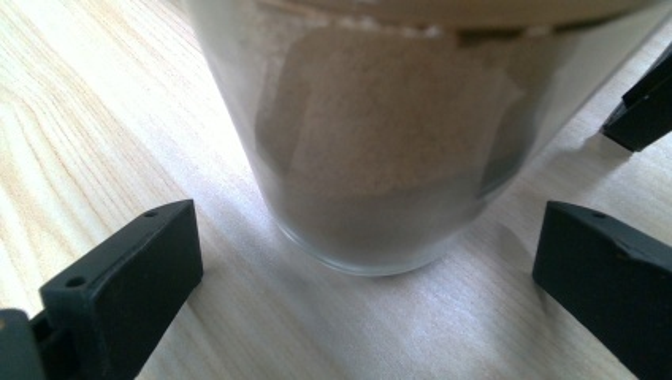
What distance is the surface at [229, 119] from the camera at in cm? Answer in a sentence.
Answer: The range from the camera to the surface at [229, 119] is 15.8 cm.
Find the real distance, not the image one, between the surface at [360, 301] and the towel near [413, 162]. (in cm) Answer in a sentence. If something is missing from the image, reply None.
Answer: None
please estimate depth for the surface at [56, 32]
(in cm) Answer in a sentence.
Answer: The camera is separated from the surface at [56, 32] by 18.4 cm.
